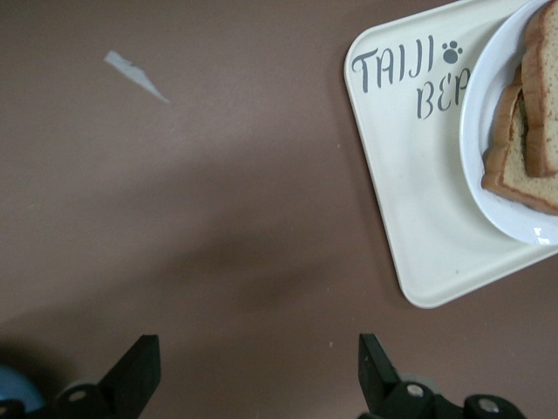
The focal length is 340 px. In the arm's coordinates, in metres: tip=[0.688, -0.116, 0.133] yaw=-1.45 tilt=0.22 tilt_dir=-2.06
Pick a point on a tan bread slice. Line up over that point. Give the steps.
Tan bread slice: pixel (539, 76)
Going straight down, the gripper lands at: (240, 250)
Error right in the image ≈ 0.247 m
Error up in the image ≈ 0.142 m
Image right, in the arm's axes = (cos(yaw), sin(yaw)) = (cos(-1.45), sin(-1.45)) = (0.121, -0.993)
Image up, in the arm's axes = (-sin(yaw), cos(yaw)) = (0.993, 0.121)
Move = error right * image right + error up * image up = 0.247 * (0.121, -0.993) + 0.142 * (0.993, 0.121) = (0.171, -0.228) m
New position = tip + move = (0.688, -0.116) + (0.171, -0.228) = (0.859, -0.344) m
Length of the move = sqrt(0.171^2 + (-0.228)^2) = 0.285 m
Lined up before moving (within 0.02 m)? 0.285 >= 0.02, so no
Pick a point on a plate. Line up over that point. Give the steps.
Plate: pixel (529, 226)
Going straight down, the gripper lands at: (240, 250)
Error right in the image ≈ 0.286 m
Error up in the image ≈ 0.007 m
Image right, in the arm's axes = (cos(yaw), sin(yaw)) = (cos(-1.45), sin(-1.45)) = (0.121, -0.993)
Image up, in the arm's axes = (-sin(yaw), cos(yaw)) = (0.993, 0.121)
Move = error right * image right + error up * image up = 0.286 * (0.121, -0.993) + 0.007 * (0.993, 0.121) = (0.042, -0.283) m
New position = tip + move = (0.688, -0.116) + (0.042, -0.283) = (0.730, -0.399) m
Length of the move = sqrt(0.042^2 + (-0.283)^2) = 0.286 m
Lined up before moving (within 0.02 m)? 0.286 >= 0.02, so no
